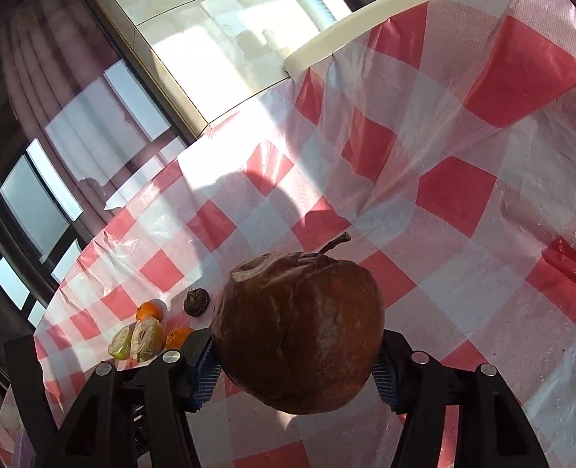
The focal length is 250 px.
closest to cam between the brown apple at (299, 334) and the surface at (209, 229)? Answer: Should be the brown apple at (299, 334).
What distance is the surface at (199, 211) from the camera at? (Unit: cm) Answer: Roughly 32.2 cm from the viewpoint.
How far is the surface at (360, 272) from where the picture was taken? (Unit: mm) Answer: Close to 83 mm.
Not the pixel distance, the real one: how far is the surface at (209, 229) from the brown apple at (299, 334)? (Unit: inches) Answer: About 11.3 in, straight-line.
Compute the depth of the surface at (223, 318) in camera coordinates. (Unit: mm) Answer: Somewhere near 82 mm.
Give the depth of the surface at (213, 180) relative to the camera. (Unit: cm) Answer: Close to 31.2 cm.
